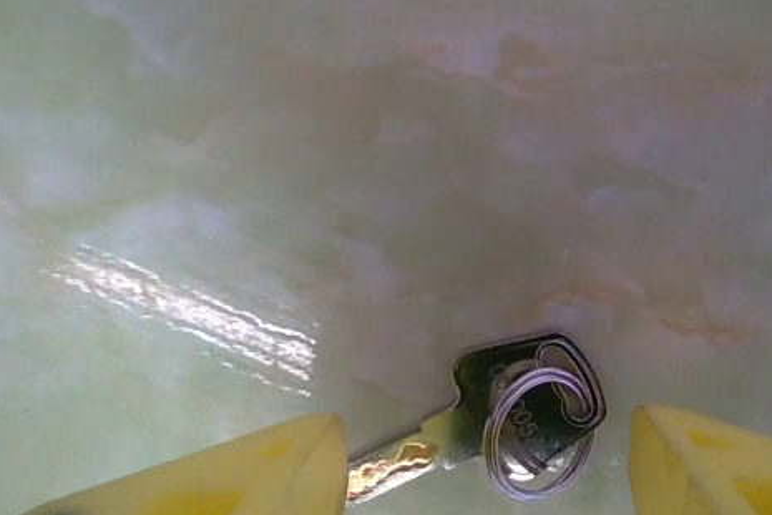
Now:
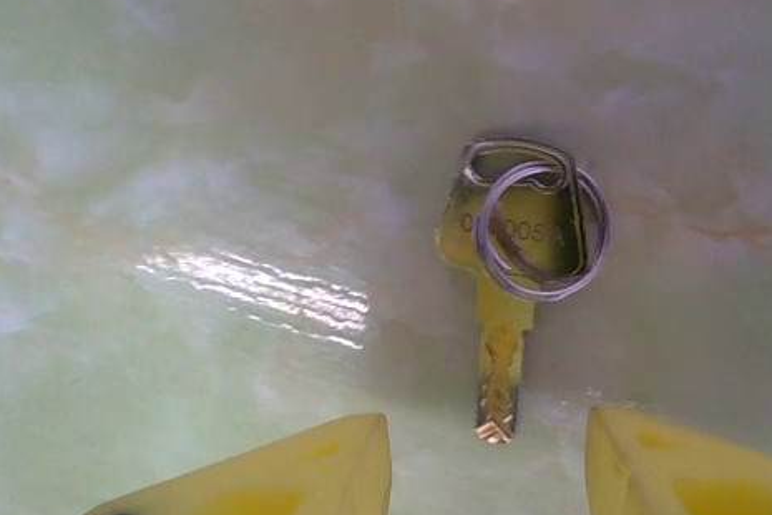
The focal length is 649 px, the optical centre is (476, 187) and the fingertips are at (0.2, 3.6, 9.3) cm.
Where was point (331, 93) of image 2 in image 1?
[337, 157]
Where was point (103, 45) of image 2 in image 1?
[115, 81]
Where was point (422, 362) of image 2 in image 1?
[390, 425]
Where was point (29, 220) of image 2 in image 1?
[5, 242]
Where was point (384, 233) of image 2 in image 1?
[370, 296]
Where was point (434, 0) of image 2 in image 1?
[447, 84]
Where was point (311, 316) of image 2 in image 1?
[284, 368]
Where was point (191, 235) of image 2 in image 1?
[175, 276]
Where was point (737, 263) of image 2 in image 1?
[697, 359]
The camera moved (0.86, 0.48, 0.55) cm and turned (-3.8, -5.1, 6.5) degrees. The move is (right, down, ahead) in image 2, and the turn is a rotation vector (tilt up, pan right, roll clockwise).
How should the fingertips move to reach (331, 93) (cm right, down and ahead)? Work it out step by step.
In image 1: (337, 157)
Lens distortion: small
With the camera's turn undone = (337, 157) rotated by (3.8, 5.1, -6.5) degrees = (391, 127)
Shift in x = 391 - 331 = 60 px
Pixels from centre = 391 - 476 = -85 px
Depth = (focal length × move right - pixels from centre × move ahead) / shift = (649 × 0.86 - (-85) × 0.55) / 60 = (558.14 - (-46.75)) / 60 = 604.89 / 60 = 10.1 cm
Right of the camera = (x - centre x) × depth / focal length = (331 - 476) × 10.1 / 649 = -2.3 cm
Down from the camera = (y - centre y) × depth / focal length = (93 - 187) × 10.1 / 649 = -1.5 cm
Offset = (right, down, depth) - fingertips = (-2.3, -1.5, 10.1) - (0.2, 3.6, 9.3) = (-2.5, -5.1, 0.8) cm
Between the fingers? no
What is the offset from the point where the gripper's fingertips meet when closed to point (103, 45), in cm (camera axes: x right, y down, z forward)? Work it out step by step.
In image 1: (115, 81)
Lens distortion: small
With the camera's turn undone = (115, 81) rotated by (3.8, 5.1, -6.5) degrees = (172, 79)
Shift in x = 172 - 103 = 69 px
Pixels from centre = 172 - 476 = -304 px
Depth = (focal length × move right - pixels from centre × move ahead) / shift = (649 × 0.86 - (-304) × 0.55) / 69 = (558.14 - (-167.2)) / 69 = 725.34 / 69 = 10.5 cm
Right of the camera = (x - centre x) × depth / focal length = (103 - 476) × 10.5 / 649 = -6.0 cm
Down from the camera = (y - centre y) × depth / focal length = (45 - 187) × 10.5 / 649 = -2.3 cm
Offset = (right, down, depth) - fingertips = (-6.0, -2.3, 10.5) - (0.2, 3.6, 9.3) = (-6.2, -5.9, 1.2) cm
Between the fingers? no
